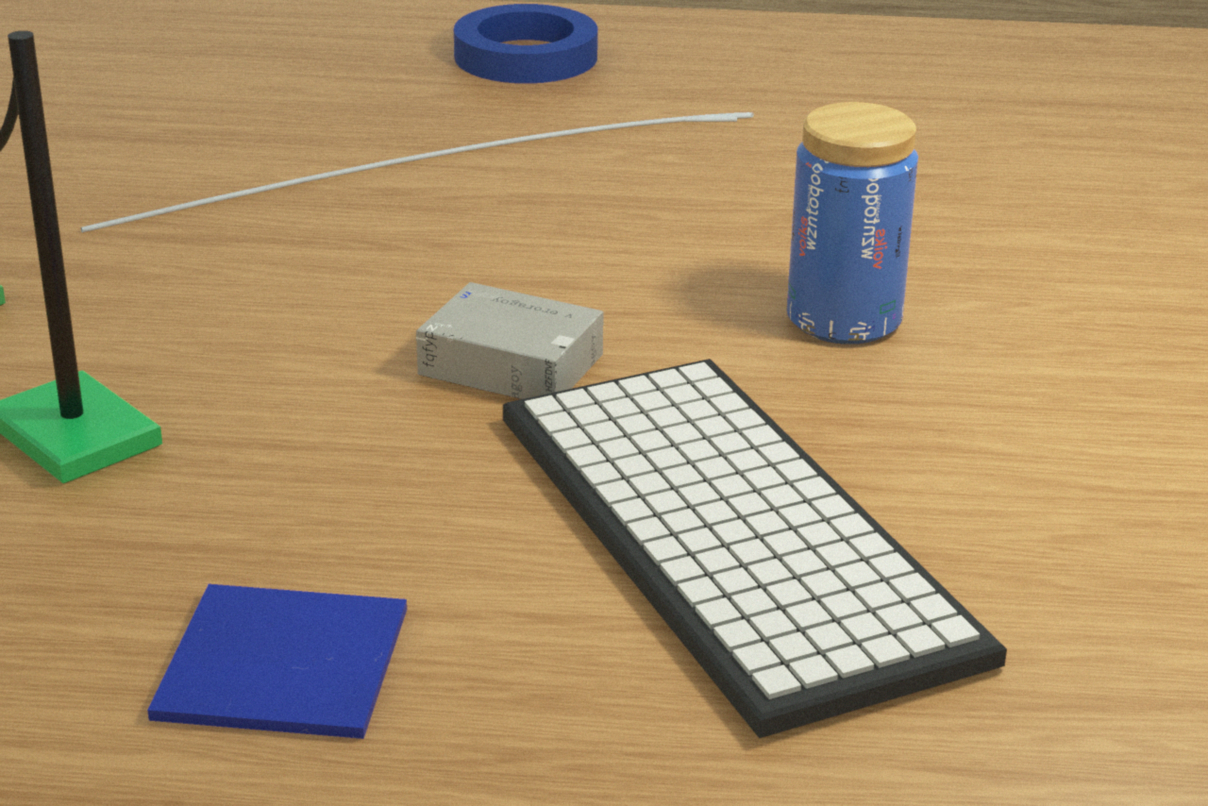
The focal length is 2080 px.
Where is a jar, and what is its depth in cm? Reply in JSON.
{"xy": [851, 222], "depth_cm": 119.7}
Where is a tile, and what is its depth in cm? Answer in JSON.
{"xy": [280, 662], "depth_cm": 96.0}
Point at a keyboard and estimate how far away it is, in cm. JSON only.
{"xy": [749, 547], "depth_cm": 102.6}
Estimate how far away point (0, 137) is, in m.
1.08
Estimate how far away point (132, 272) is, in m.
1.31
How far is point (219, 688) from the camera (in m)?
0.94
